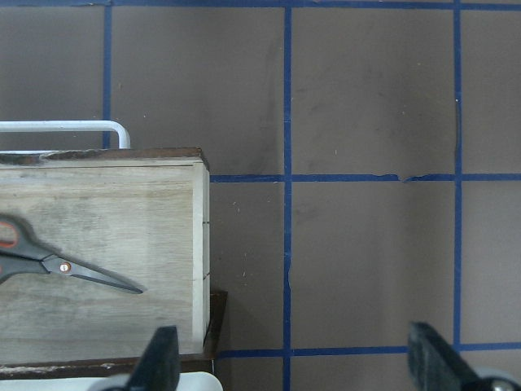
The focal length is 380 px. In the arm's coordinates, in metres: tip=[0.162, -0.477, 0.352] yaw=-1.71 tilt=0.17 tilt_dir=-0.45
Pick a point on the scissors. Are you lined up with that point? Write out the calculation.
Scissors: at (22, 256)
Where the gripper would land: (260, 254)
Offset right in the picture ≈ -0.242 m
Offset up in the picture ≈ 0.018 m
Picture right, in the arm's axes = (cos(yaw), sin(yaw)) = (cos(-1.71), sin(-1.71)) = (-0.139, -0.990)
Picture up, in the arm's axes = (-sin(yaw), cos(yaw)) = (0.990, -0.139)
Move = offset right × picture right + offset up × picture up = -0.242 × (-0.139, -0.990) + 0.018 × (0.990, -0.139) = (0.051, 0.237) m
New position = tip + move = (0.162, -0.477) + (0.051, 0.237) = (0.213, -0.240) m
Distance to move = √(0.051² + 0.237²) = 0.242 m
Lined up (within 0.02 m)? 0.242 ≥ 0.02, so no
